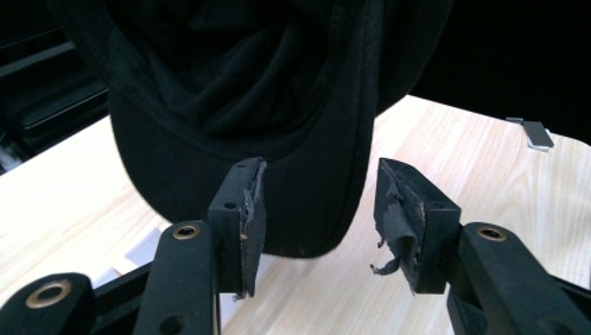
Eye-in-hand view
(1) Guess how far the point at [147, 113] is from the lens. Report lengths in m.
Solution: approx. 0.190 m
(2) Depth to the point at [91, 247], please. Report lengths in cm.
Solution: approx. 30.1 cm
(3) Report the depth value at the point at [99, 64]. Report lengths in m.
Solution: approx. 0.180 m
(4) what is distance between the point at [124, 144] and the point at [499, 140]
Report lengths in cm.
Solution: approx. 39.7 cm
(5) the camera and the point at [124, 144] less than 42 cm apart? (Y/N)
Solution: Y
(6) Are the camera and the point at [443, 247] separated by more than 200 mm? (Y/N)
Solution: N
